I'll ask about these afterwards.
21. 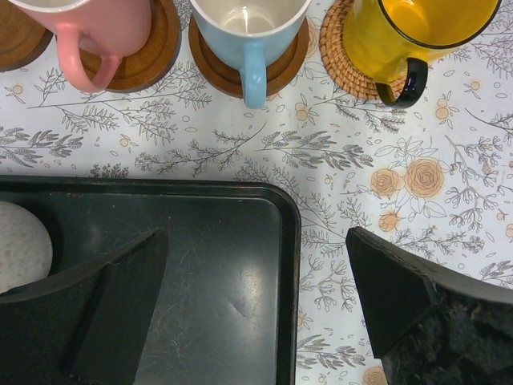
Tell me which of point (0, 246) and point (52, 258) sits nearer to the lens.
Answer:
It looks like point (0, 246) is nearer.
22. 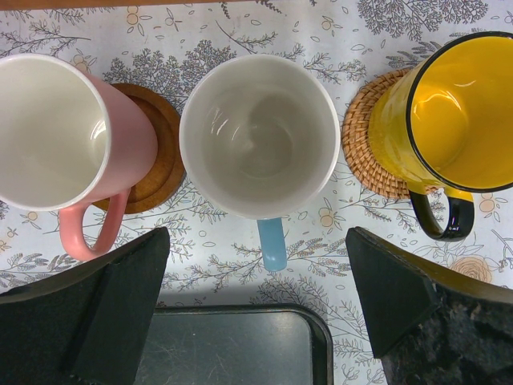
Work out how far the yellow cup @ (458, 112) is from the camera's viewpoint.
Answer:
It's roughly 0.246 metres from the lens.
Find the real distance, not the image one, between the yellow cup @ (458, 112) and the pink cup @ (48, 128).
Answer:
It's about 0.300 metres.
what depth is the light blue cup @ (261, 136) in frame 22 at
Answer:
That's 0.259 metres.
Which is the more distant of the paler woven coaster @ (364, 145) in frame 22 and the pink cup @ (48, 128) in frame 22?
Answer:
The farther one is the paler woven coaster.
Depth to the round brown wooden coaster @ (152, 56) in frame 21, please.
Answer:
It's roughly 0.279 metres from the lens.
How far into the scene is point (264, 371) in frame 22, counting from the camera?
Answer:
I'd estimate 0.288 metres.
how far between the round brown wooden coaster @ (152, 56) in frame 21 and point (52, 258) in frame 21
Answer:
About 0.212 metres apart.
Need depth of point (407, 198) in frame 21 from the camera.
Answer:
Its depth is about 0.308 metres.
